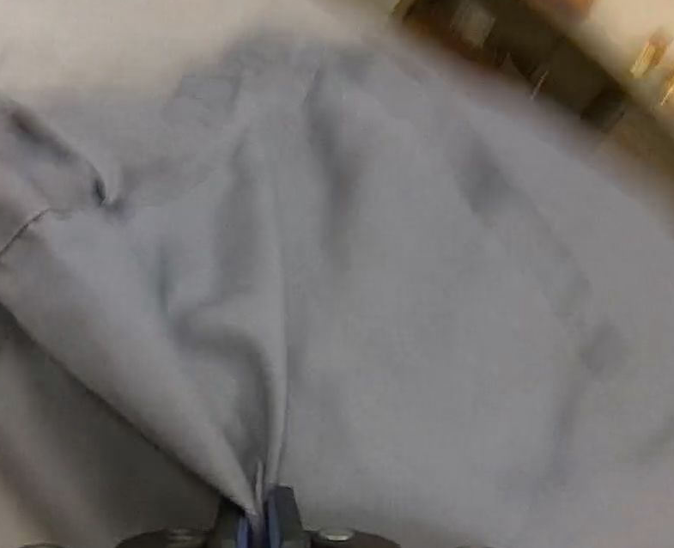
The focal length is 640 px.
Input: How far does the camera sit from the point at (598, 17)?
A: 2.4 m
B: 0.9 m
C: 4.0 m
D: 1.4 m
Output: D
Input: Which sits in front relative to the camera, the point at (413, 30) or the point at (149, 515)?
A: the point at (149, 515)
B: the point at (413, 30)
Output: A
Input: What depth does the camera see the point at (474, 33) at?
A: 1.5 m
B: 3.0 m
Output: A
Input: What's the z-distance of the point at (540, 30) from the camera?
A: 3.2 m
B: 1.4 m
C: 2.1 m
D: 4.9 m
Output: B
